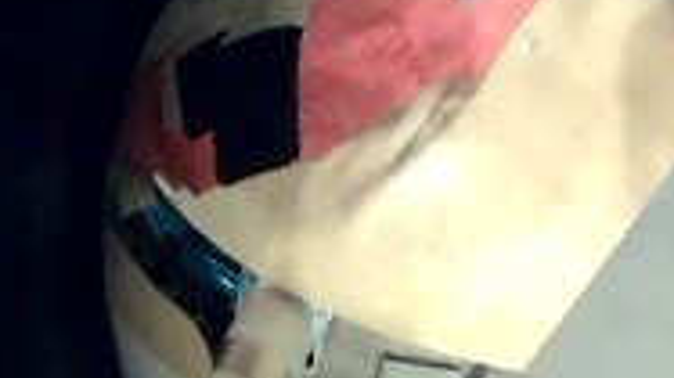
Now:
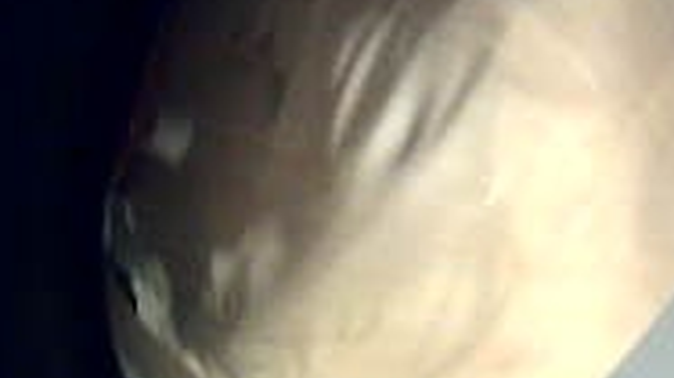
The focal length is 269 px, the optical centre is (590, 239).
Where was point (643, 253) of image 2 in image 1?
[619, 168]
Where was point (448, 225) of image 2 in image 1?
[556, 115]
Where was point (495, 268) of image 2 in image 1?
[563, 139]
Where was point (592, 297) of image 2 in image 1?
[594, 180]
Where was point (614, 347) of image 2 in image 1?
[601, 237]
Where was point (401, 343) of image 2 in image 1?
[519, 157]
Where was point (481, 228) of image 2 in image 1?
[564, 121]
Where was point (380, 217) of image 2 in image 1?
[540, 103]
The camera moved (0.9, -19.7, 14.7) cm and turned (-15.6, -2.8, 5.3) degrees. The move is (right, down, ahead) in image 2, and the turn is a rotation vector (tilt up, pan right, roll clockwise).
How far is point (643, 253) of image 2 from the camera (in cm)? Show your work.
Same point in image 1: (619, 168)
Lens distortion: small
Corrected for the turn = (619, 168) rotated by (15.6, 2.8, -5.3) degrees = (626, 77)
Disparity in y = 77 - 253 = -176 px
Pixels from centre = 77 - 239 = -162 px
Depth = (focal length × move down - pixels from centre × move ahead) / disparity = (269 × (-19.7) - (-162) × 14.7) / (-176) = (-5299.3 - (-2381.4)) / (-176) = -2917.9 / (-176) = 16.6 cm
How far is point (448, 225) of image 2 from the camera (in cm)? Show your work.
Same point in image 1: (556, 115)
Lens distortion: too large to triangulate
Depth ≈ 8.7 cm
